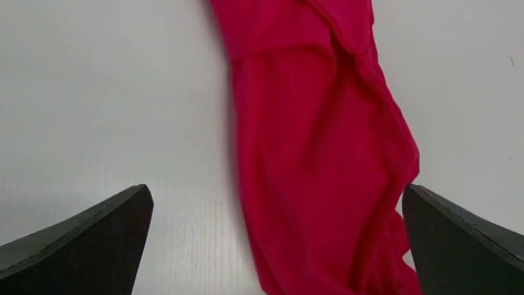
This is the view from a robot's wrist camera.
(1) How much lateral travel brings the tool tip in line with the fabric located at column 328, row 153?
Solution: 3.6 centimetres to the right
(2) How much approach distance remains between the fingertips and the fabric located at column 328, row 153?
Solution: 11.3 centimetres
